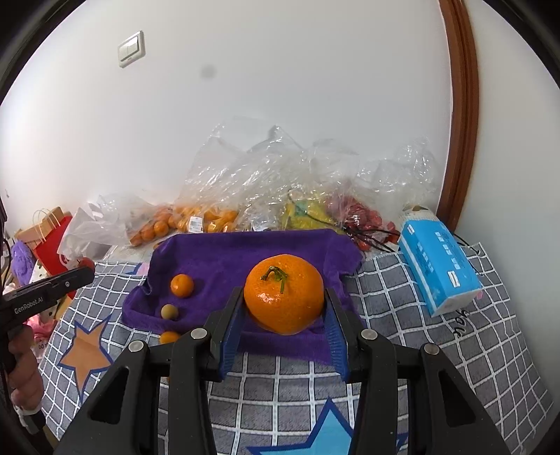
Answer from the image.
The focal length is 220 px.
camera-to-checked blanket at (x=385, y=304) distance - 0.283 m
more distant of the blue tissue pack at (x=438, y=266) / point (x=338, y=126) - point (x=338, y=126)
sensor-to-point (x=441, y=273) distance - 0.237 m
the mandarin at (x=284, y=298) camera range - 0.097 m
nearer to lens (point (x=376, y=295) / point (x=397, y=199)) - point (x=376, y=295)
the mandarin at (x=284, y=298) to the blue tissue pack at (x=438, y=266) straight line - 0.262 m
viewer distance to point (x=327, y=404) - 0.187 m
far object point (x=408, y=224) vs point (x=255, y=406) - point (x=408, y=224)
